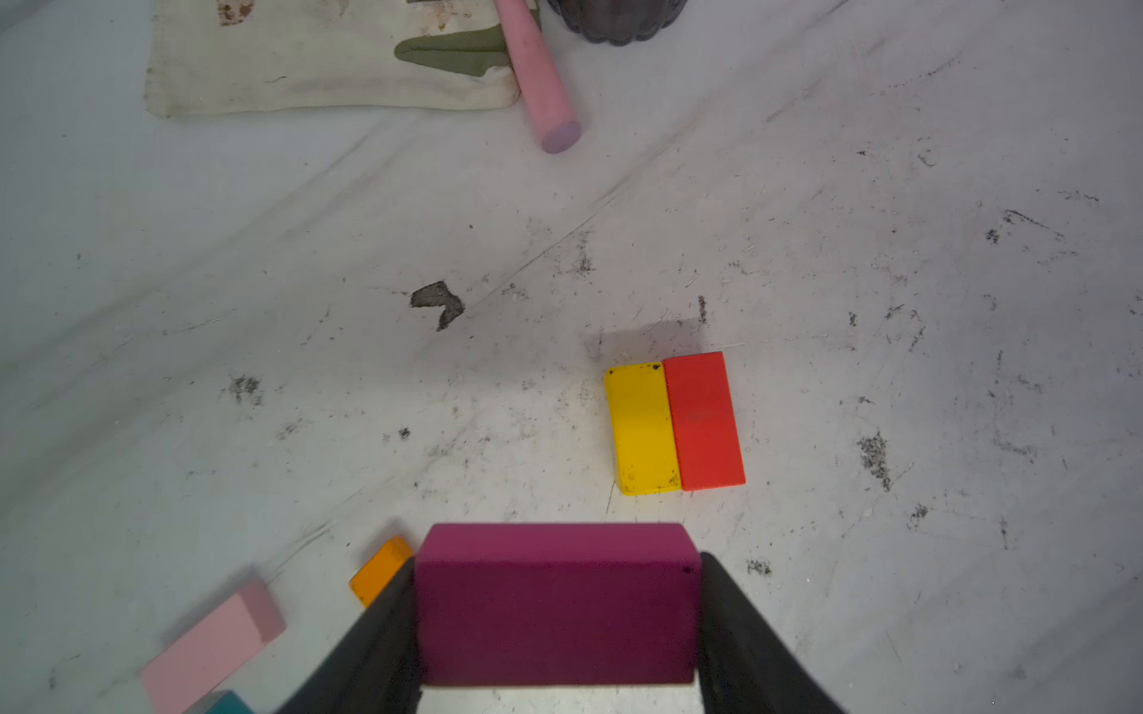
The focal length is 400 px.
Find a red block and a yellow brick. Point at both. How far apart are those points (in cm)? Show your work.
Red block: at (708, 447), depth ~ 19.2 cm
Yellow brick: at (637, 385), depth ~ 19.8 cm
Gap across the image ~ 4.3 cm
Depth gap = 19.8 - 19.2 = 0.6 cm
Distance = sqrt(gap across the image**2 + depth gap**2) = sqrt(4.3**2 + 0.6**2) = 4.3 cm
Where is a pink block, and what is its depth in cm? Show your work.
Location: (240, 628)
Edge pixels: (193, 627), (231, 674)
Size in the image = sqrt((231 - 193)**2 + (674 - 627)**2) = 60 px
Real size ~ 2.9 cm
Depth = focal length * real size / size in the image = 400 * 2.9 / 60 = 19.3 cm
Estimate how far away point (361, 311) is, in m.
0.240
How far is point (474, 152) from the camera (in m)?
0.252
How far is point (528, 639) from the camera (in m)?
0.085
